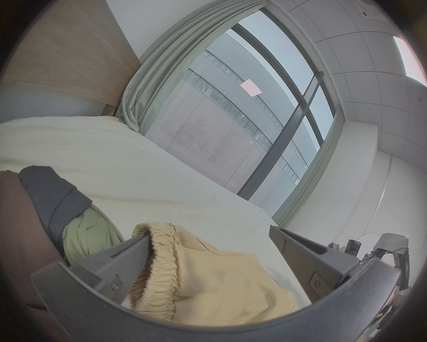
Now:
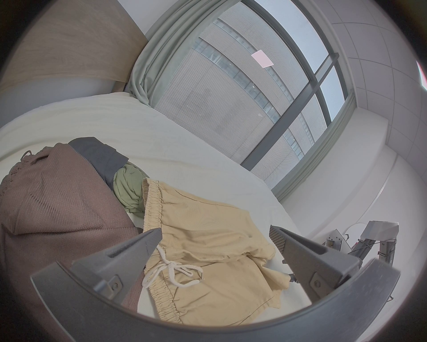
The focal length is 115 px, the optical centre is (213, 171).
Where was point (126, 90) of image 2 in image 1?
[116, 115]
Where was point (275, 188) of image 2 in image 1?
[275, 215]
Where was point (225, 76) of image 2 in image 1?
[217, 105]
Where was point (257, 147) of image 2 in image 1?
[252, 177]
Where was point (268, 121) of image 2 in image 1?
[260, 148]
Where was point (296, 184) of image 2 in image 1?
[295, 210]
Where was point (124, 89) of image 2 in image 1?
[114, 114]
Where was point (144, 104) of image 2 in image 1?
[134, 130]
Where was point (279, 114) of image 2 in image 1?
[270, 141]
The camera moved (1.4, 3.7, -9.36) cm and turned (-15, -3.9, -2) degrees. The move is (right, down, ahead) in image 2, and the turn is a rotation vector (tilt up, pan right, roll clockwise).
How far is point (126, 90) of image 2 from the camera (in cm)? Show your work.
Same point in image 1: (116, 115)
Lens distortion: too large to triangulate
Depth by eye ≈ 67.6 cm
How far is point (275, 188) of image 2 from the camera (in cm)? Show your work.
Same point in image 1: (275, 215)
Lens distortion: too large to triangulate
Depth by eye ≈ 174.3 cm
